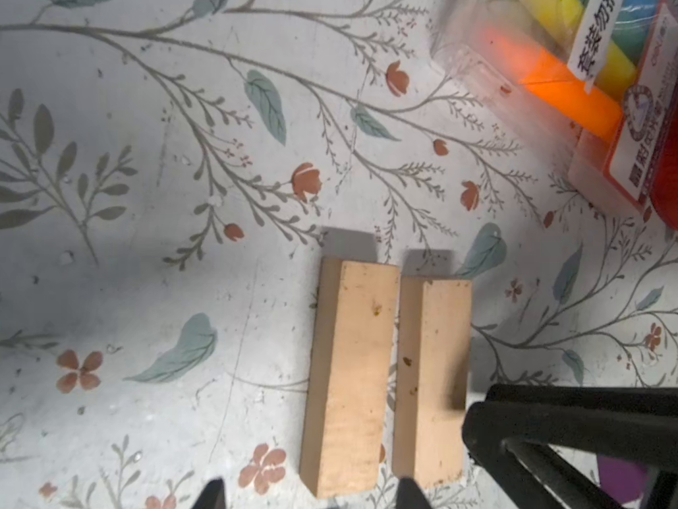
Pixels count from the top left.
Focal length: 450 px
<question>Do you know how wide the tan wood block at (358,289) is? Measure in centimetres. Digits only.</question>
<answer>2.7</answer>
